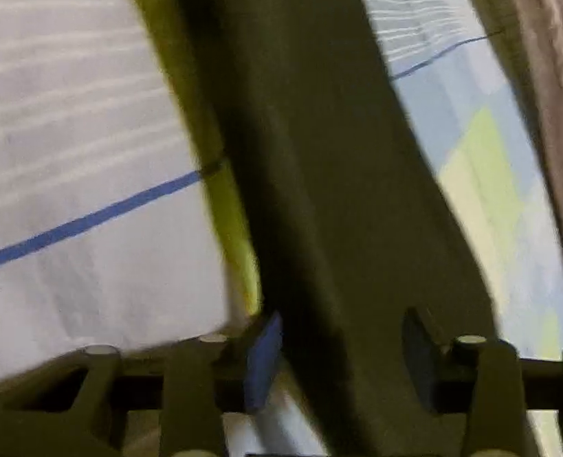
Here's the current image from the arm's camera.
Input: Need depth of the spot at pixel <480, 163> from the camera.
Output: 0.473 m.
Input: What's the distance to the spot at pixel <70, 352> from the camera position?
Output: 0.110 m.
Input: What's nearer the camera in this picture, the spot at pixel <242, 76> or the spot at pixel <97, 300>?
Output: The spot at pixel <97, 300>.
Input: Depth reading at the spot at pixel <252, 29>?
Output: 0.149 m.
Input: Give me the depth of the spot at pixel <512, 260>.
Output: 0.500 m.
